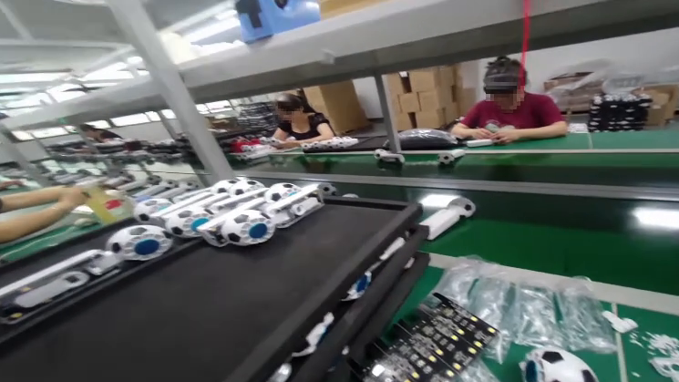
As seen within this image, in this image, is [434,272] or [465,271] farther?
[434,272]

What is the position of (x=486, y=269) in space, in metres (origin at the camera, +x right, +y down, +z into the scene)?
(0.238, 0.172, 0.431)

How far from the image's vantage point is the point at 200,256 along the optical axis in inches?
17.33

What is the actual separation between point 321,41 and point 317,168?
2.057 meters

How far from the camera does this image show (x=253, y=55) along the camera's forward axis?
0.519 metres

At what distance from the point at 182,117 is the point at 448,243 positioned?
2.267 ft

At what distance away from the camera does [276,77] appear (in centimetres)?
174.1

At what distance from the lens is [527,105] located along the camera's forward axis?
50.12 inches

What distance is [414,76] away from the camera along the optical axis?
4503 millimetres

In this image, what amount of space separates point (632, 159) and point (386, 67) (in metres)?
1.249

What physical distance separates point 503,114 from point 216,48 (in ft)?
4.351

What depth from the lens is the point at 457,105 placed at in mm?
5191

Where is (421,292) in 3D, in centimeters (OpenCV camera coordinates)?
(12.8, 21.1, 43.3)

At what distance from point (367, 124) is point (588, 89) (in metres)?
4.644

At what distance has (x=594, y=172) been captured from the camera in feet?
4.219

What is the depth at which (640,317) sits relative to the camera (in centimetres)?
29.4

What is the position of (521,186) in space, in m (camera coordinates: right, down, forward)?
(0.724, -0.023, 1.031)

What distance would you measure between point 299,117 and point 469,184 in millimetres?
1504

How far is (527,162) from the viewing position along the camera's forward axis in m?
1.367
